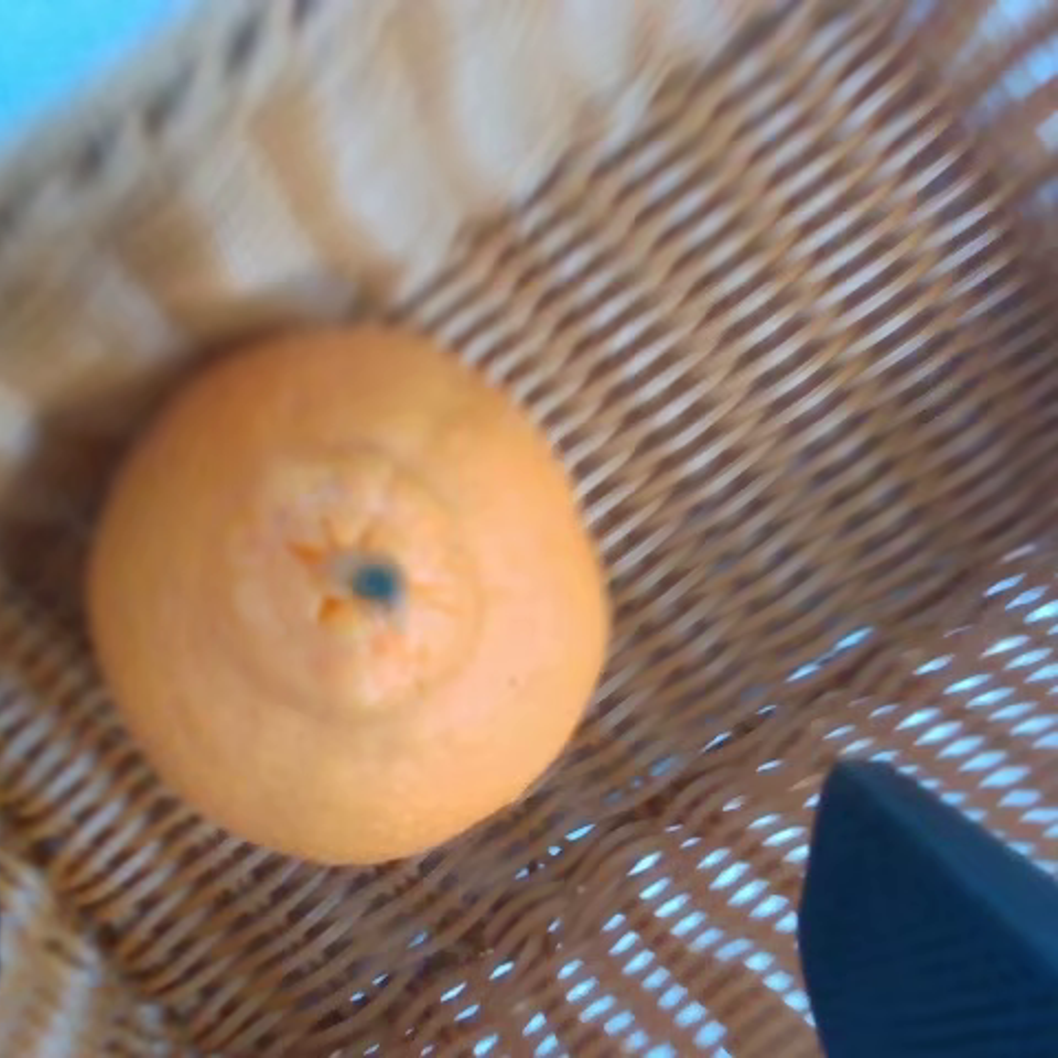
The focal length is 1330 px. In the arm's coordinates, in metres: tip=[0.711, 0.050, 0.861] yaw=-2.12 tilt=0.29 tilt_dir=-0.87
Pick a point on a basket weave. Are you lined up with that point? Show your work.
Basket weave: pixel (794, 397)
Where the gripper would land: (340, 685)
Gap right in the image ≈ 0.092 m
Gap up in the image ≈ 0.039 m
Image right, in the arm's axes = (cos(yaw), sin(yaw)) = (cos(-2.12), sin(-2.12)) = (-0.522, -0.853)
Image up, in the arm's axes = (-sin(yaw), cos(yaw)) = (0.853, -0.522)
Move = gap right · image right + gap up · image up = 0.092 · (-0.522, -0.853) + 0.039 · (0.853, -0.522) = (-0.015, -0.099) m
New position = tip + move = (0.711, 0.050) + (-0.015, -0.099) = (0.696, -0.049) m
Length of the move = √((-0.015)² + (-0.099)²) = 0.100 m
Lined up (within 0.02 m)? 0.100 ≥ 0.02, so no
